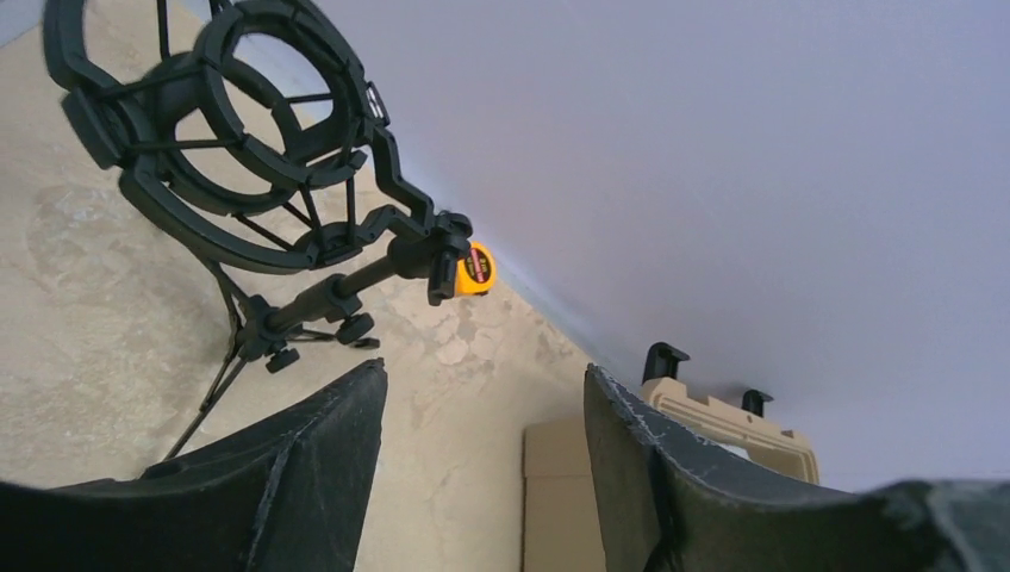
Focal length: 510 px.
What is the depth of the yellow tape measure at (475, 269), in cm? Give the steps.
Actual size ≈ 5.9 cm
Edge pixels: (475, 242), (475, 294)
Size in the image = 294 - 242 = 52 px
Depth = focal length · actual size / size in the image = 510 · 5.9 / 52 = 57.9 cm
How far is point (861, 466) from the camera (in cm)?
83.6
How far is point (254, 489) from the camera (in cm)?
6.7
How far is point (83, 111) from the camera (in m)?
0.118
